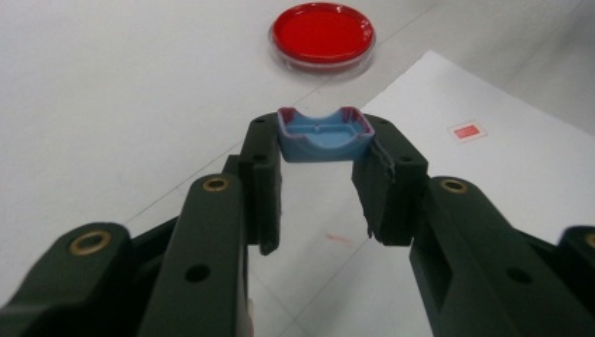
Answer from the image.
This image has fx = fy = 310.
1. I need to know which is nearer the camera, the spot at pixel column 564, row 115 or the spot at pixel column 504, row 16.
The spot at pixel column 564, row 115.
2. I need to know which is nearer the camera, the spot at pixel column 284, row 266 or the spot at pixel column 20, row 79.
The spot at pixel column 284, row 266.
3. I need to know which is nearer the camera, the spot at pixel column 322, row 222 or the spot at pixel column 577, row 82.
The spot at pixel column 322, row 222.
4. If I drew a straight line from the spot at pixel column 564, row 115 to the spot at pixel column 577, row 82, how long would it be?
Approximately 0.042 m.
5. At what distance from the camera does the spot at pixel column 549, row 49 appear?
Approximately 0.237 m.
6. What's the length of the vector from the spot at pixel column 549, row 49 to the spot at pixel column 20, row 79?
Approximately 0.398 m.
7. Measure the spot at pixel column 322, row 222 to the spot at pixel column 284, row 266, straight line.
Approximately 0.029 m.
